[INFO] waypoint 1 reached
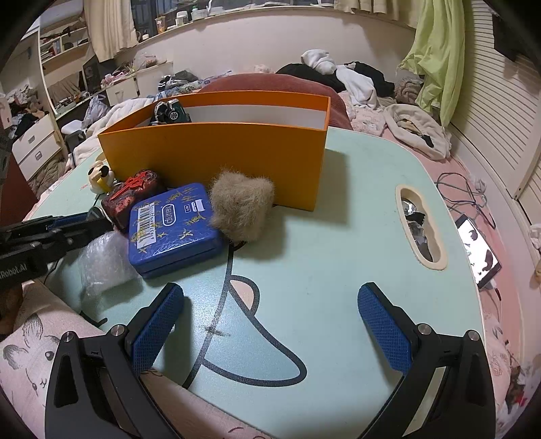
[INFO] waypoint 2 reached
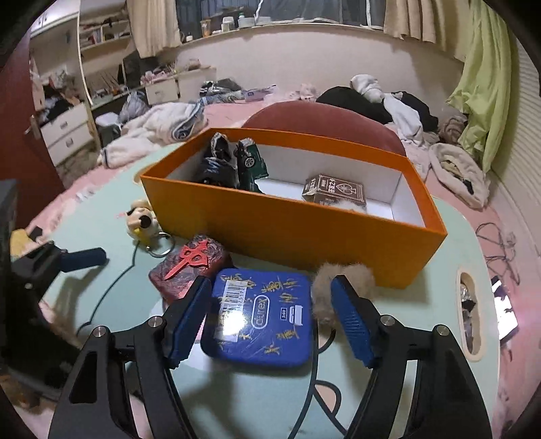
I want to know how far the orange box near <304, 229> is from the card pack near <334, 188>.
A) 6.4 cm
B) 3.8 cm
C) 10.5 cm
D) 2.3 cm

C

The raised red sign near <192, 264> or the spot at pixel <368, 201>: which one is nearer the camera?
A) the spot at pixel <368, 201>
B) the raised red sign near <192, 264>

B

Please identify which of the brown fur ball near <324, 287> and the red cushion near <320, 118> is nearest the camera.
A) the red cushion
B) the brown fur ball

B

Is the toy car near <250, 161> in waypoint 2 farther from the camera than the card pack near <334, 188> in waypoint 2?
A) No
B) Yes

A

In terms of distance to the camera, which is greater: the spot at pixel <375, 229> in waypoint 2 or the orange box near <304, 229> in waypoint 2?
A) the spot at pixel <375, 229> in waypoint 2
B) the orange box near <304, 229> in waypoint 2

B

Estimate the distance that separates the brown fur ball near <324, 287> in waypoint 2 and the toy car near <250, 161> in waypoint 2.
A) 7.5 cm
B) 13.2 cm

B

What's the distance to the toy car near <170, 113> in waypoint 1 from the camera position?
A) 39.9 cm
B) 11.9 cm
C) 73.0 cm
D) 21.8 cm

D

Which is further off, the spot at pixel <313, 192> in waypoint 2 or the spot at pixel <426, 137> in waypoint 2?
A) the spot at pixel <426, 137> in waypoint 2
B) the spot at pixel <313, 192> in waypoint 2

A

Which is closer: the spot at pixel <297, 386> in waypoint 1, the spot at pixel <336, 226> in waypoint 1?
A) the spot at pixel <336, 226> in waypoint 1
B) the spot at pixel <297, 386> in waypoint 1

B

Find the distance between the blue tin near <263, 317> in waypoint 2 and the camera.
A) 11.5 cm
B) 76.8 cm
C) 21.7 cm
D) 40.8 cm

A

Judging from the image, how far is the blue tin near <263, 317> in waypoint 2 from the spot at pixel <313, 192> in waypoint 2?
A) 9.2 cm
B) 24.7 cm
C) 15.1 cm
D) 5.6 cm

C

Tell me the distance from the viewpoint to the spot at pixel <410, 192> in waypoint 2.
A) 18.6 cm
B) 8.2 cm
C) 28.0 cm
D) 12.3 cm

A

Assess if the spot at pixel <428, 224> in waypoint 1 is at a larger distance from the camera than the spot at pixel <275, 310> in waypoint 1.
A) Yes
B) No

A

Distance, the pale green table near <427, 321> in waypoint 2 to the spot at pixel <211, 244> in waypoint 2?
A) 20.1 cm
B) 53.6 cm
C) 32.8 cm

A

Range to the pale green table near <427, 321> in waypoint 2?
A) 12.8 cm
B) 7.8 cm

A

